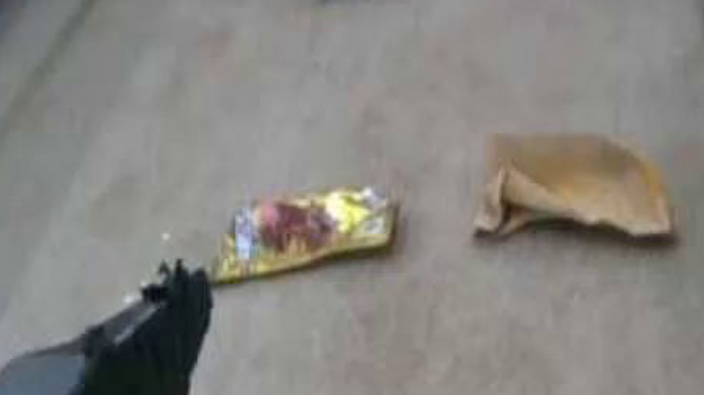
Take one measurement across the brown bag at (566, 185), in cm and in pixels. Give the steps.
Actual size ≈ 15.7 cm
Opposite edges: (487, 185), (664, 187)
Size in pixels = √((664 - 487)² + (187 - 185)²) = 177 px
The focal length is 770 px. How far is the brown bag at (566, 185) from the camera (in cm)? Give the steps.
Distance = focal length · actual size / size in pixels = 770 · 15.7 / 177 = 68.3 cm
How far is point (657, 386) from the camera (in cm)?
58.8
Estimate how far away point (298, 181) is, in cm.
85.0
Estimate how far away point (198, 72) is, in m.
1.051
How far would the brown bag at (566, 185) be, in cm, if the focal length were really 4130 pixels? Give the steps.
Distance = focal length · actual size / size in pixels = 4130 · 15.7 / 177 = 366.3 cm
